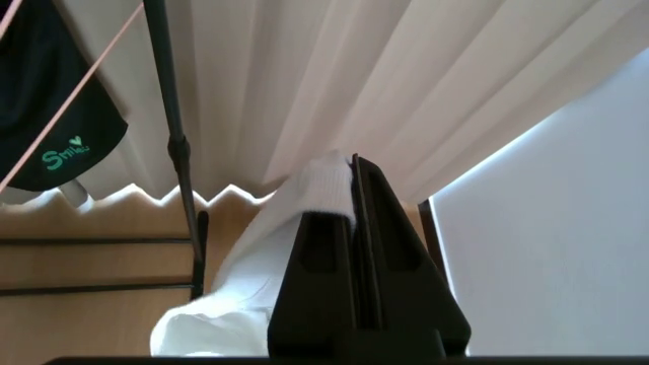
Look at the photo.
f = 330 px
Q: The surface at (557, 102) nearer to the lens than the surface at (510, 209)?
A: yes
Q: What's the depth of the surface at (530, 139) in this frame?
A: roughly 108.1 cm
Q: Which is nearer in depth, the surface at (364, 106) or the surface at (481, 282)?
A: the surface at (364, 106)
